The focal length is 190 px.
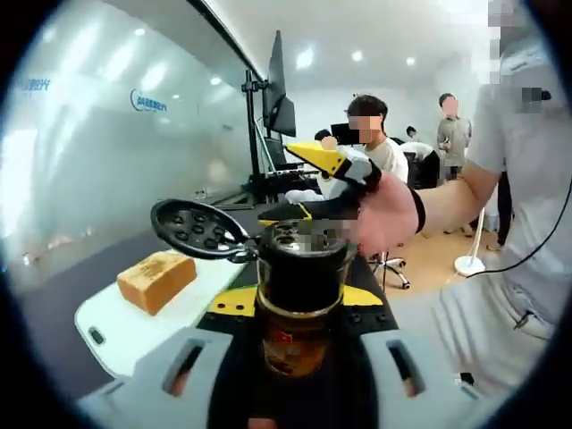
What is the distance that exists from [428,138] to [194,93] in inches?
136.50

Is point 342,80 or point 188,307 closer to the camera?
point 188,307

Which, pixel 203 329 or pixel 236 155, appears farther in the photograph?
pixel 236 155

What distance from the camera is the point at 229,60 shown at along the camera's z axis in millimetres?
1315

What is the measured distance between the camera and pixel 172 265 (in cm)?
19.7

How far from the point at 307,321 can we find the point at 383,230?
19.3 centimetres

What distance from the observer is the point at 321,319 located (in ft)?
0.232

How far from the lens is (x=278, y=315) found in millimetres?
71

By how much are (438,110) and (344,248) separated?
3753mm

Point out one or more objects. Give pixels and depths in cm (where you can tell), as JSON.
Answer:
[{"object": "white cutting board", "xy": [116, 335]}, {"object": "loaf", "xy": [156, 280], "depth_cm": 16.1}, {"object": "pepper shaker", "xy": [299, 299], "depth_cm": 6.9}]

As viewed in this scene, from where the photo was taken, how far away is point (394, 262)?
4.896 feet

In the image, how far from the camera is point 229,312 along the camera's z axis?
0.074m

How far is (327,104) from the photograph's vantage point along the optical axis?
3.021 metres

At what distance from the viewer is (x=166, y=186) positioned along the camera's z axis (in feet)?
2.435

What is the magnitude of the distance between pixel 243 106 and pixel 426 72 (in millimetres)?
3015

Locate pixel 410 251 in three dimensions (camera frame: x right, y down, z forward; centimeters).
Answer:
(130.4, 49.0, 172.4)

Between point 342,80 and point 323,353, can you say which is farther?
point 342,80

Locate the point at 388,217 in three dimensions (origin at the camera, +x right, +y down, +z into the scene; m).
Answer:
(0.126, 0.014, 0.223)
